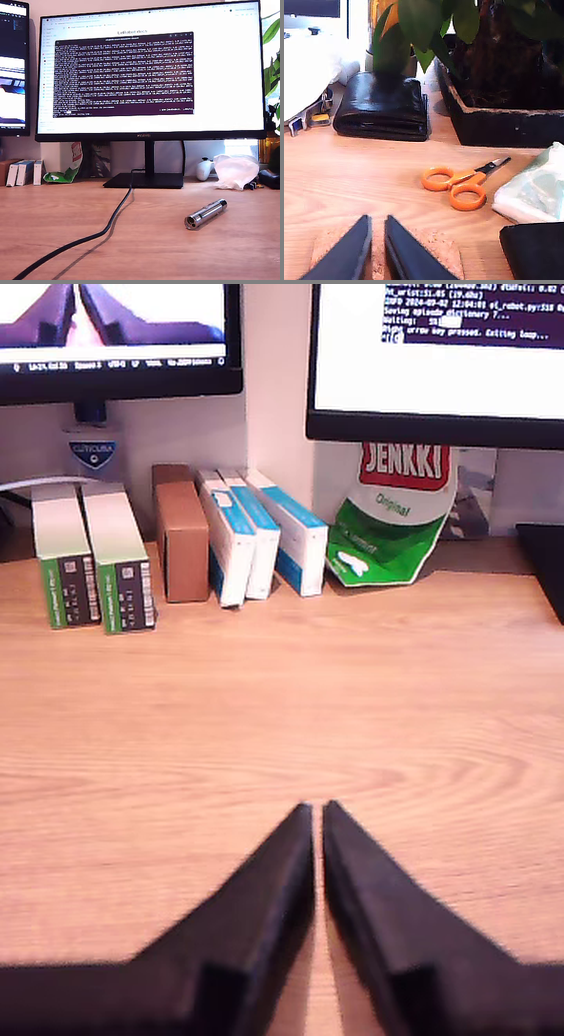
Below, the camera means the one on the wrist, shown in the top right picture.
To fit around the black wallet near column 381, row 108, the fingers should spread 90 millimetres.
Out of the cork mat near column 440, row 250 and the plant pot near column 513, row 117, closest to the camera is the cork mat.
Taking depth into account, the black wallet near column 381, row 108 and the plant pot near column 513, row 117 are 123 millimetres apart.
